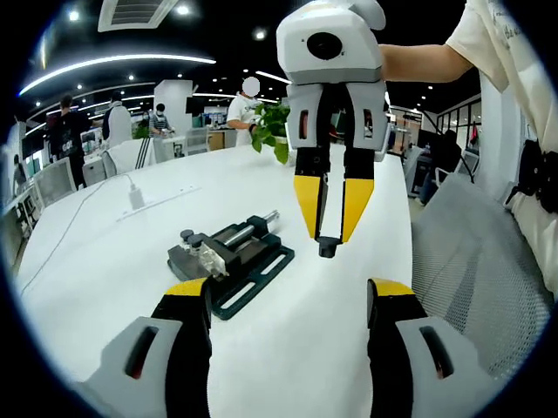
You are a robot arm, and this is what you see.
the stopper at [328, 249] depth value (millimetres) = 129
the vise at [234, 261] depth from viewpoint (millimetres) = 202
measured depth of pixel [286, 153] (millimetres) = 734
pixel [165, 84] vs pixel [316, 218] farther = pixel [165, 84]
